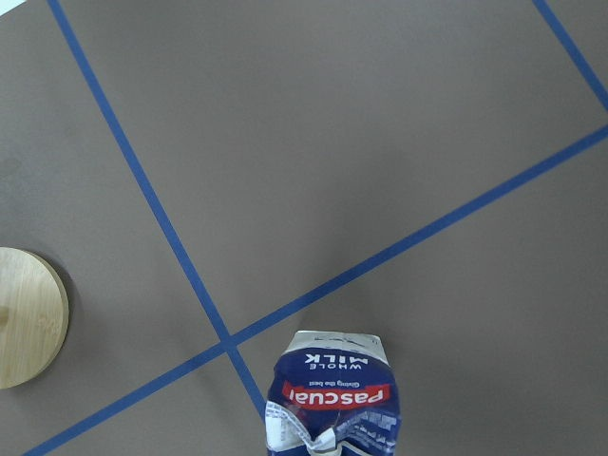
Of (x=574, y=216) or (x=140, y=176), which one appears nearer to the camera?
(x=574, y=216)

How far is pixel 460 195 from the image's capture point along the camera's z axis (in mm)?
389

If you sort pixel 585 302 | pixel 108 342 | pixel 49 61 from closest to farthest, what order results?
pixel 585 302 < pixel 108 342 < pixel 49 61

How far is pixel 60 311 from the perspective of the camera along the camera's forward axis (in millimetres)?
397

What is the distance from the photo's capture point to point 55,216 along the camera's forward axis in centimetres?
41.8

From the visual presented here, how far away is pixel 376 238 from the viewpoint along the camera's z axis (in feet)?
1.29

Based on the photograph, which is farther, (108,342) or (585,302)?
(108,342)

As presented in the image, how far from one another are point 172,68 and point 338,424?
36.0 centimetres

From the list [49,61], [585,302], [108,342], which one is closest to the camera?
[585,302]

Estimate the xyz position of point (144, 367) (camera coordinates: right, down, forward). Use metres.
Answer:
(-0.144, 0.123, 0.399)

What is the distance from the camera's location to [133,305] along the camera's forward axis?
404 mm

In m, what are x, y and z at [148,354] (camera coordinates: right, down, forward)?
(-0.141, 0.112, 0.399)

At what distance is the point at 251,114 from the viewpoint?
411 mm

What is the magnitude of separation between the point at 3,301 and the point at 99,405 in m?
0.13

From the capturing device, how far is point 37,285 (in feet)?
1.31

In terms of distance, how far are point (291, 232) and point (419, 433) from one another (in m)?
0.20

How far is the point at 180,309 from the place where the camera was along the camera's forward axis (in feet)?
1.31

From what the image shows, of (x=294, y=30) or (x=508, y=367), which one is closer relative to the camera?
(x=508, y=367)

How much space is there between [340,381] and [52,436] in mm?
315

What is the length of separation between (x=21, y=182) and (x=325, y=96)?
303 mm

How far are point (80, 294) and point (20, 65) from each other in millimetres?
238

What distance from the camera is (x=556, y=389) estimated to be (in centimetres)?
36.9

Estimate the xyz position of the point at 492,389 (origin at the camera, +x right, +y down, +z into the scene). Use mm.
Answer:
(159, 134, 373)
